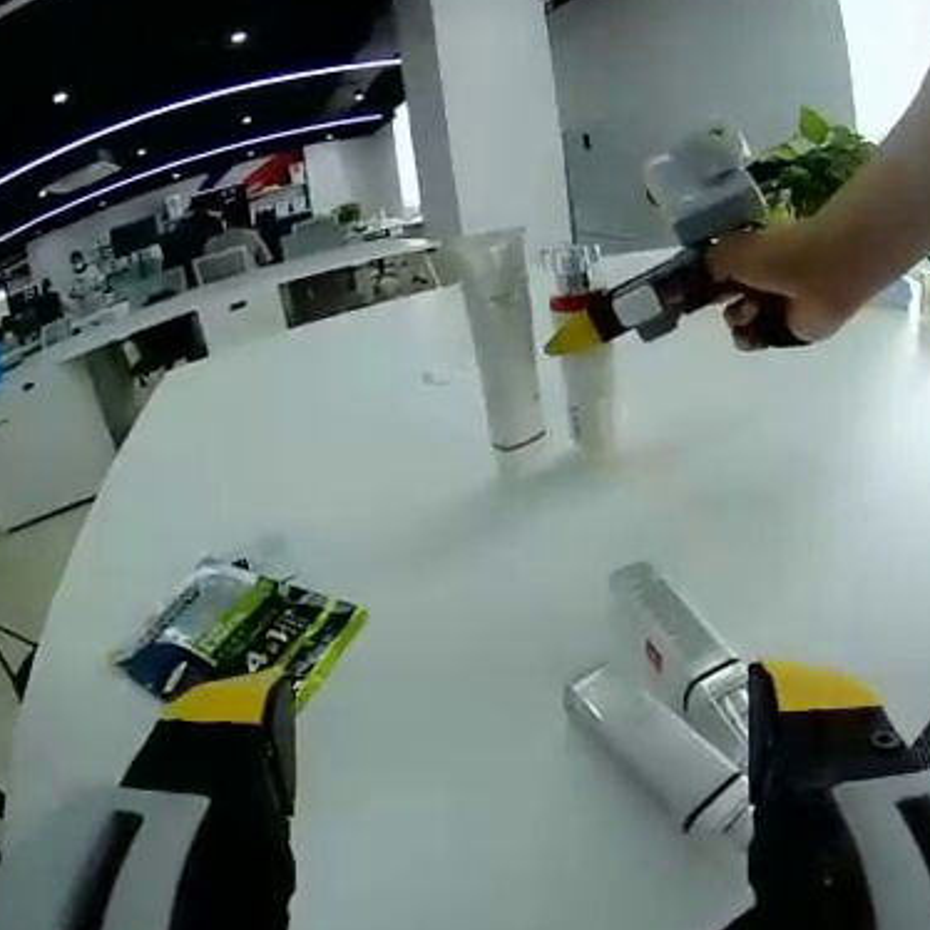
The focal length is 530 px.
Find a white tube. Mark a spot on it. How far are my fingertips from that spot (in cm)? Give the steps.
Where the fingertips would meet: pixel (503, 636), depth ≈ 12.4 cm
White tube: pixel (486, 259), depth ≈ 33.1 cm
Forward = object depth - fingertip depth = 33.1 - 12.4 = 20.7 cm
Right of the fingertips ≈ -1.6 cm
Down from the fingertips ≈ -16.5 cm
Total distance = sqrt(forward^2 + right^2 + down^2) = sqrt(20.7^2 + (-1.6)^2 + (-16.5)^2) = 26.5 cm
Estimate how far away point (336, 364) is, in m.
0.75
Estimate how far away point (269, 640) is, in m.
0.27
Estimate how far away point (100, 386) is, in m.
2.14
